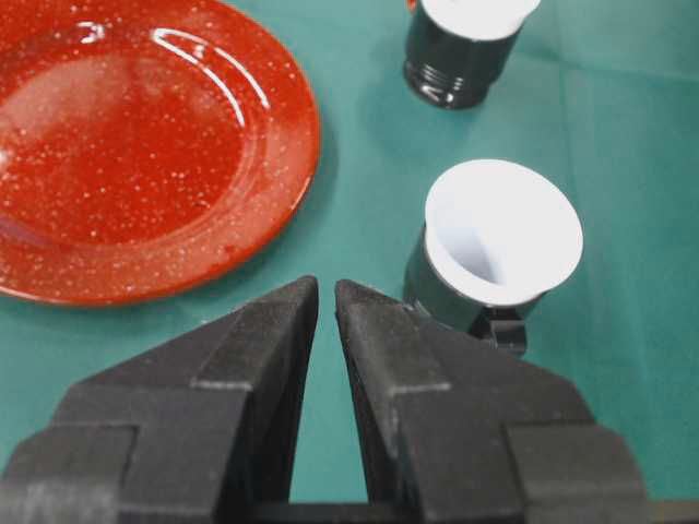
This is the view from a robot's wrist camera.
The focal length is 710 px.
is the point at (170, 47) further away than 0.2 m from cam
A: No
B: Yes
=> B: Yes
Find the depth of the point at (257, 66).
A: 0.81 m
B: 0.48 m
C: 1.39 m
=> B: 0.48 m
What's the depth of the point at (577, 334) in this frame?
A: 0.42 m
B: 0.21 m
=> A: 0.42 m
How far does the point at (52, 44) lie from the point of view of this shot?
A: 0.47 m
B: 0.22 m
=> A: 0.47 m
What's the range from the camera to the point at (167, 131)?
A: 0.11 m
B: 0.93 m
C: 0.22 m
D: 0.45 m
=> D: 0.45 m
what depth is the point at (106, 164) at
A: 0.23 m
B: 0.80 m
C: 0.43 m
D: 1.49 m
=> C: 0.43 m
